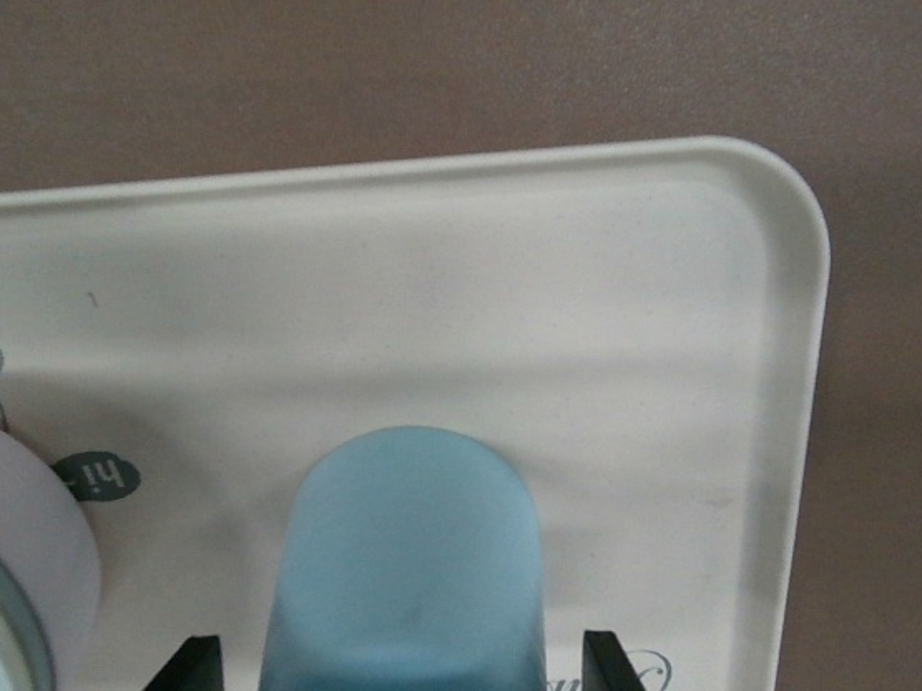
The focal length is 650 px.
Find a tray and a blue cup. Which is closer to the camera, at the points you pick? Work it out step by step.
Tray: pixel (773, 334), depth ≈ 17.3 cm
Blue cup: pixel (404, 607), depth ≈ 11.9 cm
Comparison: 11.9 < 17.3
Closer to the camera: blue cup
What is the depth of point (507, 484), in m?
0.176
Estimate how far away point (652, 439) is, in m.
0.184
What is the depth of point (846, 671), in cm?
21.9
